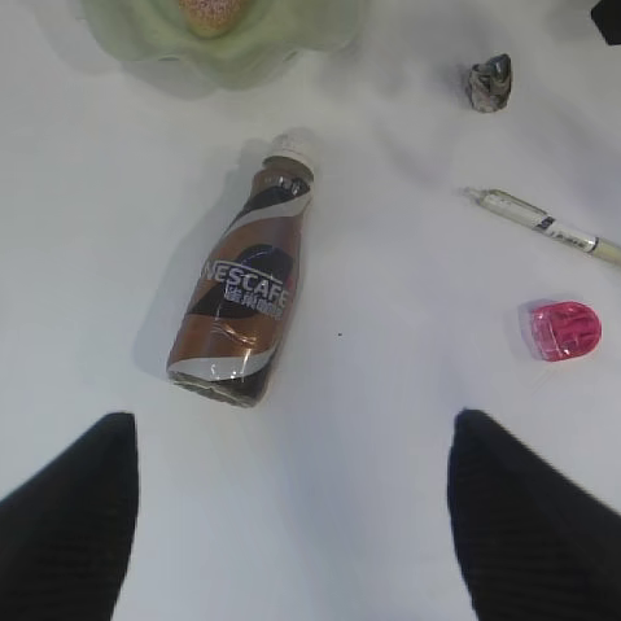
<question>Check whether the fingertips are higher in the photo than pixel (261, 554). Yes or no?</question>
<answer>Yes</answer>
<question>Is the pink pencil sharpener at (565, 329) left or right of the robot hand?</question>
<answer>Right</answer>
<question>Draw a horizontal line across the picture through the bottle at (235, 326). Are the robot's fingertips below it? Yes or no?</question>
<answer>Yes</answer>
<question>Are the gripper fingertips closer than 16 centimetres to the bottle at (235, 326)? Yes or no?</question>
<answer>No</answer>
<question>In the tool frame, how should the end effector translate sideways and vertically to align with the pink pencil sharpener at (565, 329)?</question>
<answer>Right: 17.9 centimetres / down: 10.3 centimetres</answer>
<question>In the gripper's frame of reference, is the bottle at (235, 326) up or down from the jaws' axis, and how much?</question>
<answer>Down: 7.0 centimetres</answer>
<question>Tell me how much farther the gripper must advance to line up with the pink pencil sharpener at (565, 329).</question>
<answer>28.0 centimetres</answer>
